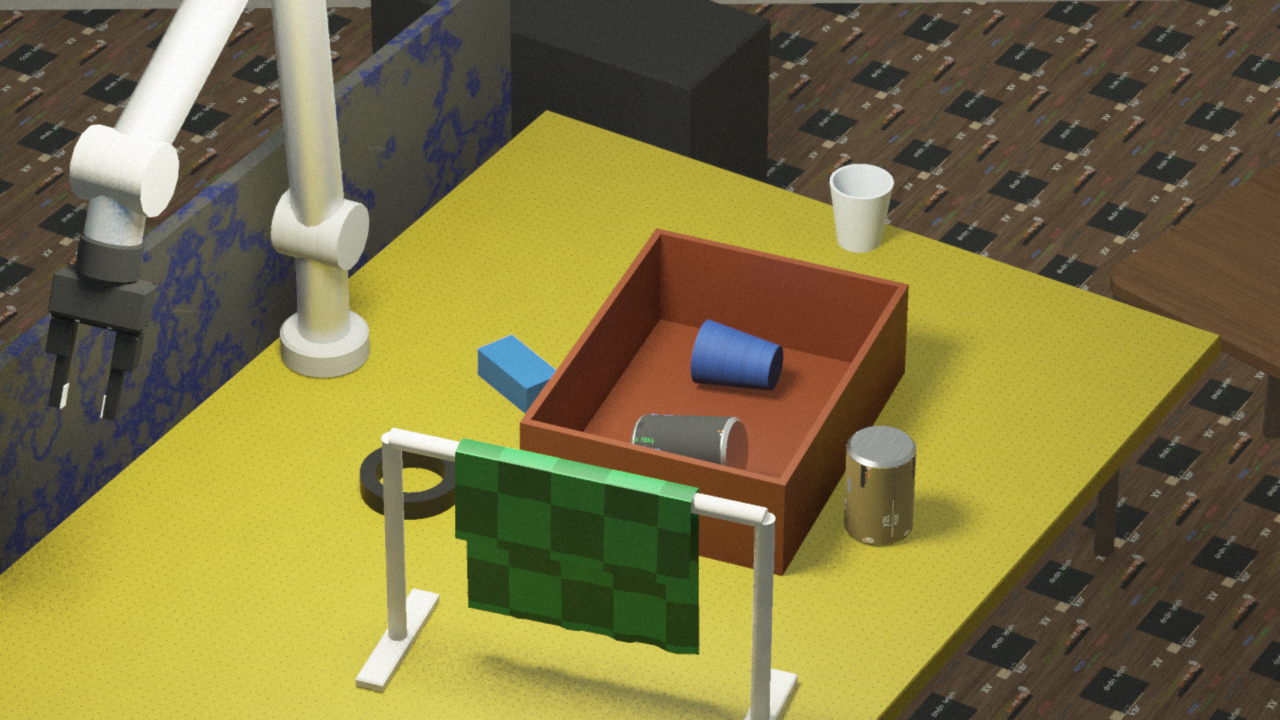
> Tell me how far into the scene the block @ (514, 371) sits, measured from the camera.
5.29 m
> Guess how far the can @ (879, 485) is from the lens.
5.04 m
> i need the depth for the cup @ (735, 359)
5.28 m
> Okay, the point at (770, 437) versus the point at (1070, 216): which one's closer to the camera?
the point at (770, 437)
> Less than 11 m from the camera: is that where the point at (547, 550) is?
yes
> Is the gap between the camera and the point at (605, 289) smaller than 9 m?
yes
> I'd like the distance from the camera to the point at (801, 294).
5.34 m
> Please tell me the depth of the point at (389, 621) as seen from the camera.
4.93 m
